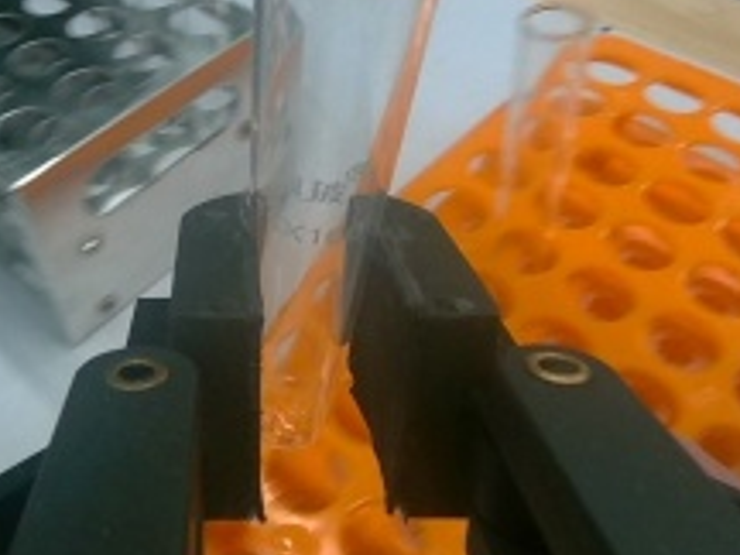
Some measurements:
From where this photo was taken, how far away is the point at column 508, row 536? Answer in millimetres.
Roughly 78 mm.
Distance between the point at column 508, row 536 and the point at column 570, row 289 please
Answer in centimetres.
They're about 13.6 cm apart.
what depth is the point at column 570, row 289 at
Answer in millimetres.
206 mm.
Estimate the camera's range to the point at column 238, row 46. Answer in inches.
Depth: 8.9 in.
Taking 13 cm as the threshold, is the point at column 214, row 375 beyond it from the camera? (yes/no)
no
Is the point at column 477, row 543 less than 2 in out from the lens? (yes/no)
no
